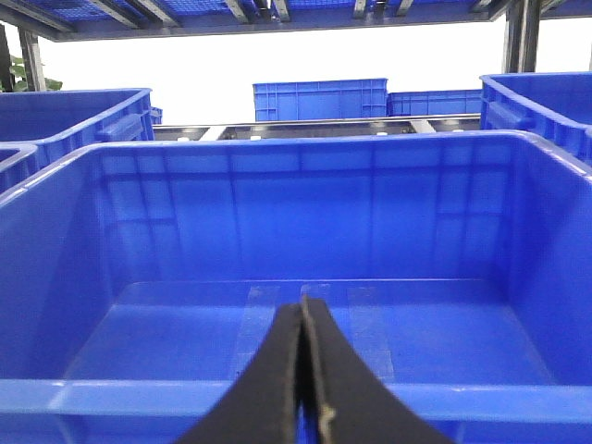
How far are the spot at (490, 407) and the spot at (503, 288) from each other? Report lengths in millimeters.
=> 341 millimeters
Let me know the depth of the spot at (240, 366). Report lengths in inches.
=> 15.5 inches
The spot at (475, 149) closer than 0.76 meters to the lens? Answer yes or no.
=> yes
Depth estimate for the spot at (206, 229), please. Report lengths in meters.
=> 0.480 meters
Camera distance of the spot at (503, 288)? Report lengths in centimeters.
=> 46.0 centimeters
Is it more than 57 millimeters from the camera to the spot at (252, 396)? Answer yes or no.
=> yes
